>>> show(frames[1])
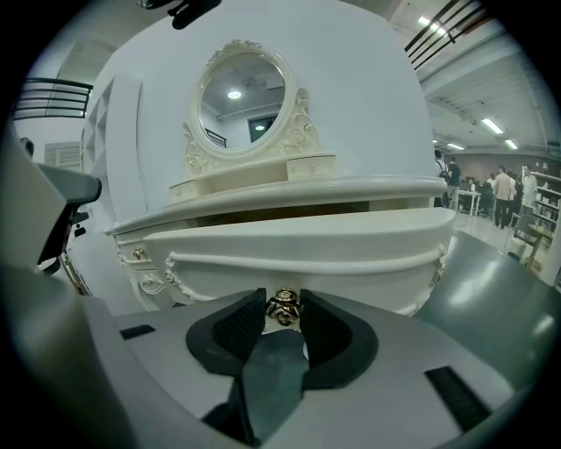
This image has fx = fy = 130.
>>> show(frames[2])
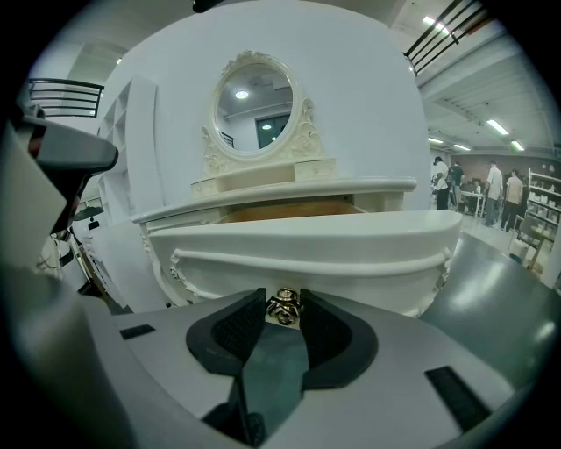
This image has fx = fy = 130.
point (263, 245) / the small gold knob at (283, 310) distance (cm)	5.4
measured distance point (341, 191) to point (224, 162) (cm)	66.7
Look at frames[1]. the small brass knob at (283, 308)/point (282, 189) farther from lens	point (282, 189)
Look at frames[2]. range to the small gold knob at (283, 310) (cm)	9.6
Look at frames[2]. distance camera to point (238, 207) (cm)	33.6
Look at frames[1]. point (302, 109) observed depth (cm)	44.1
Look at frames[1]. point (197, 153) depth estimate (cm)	53.4
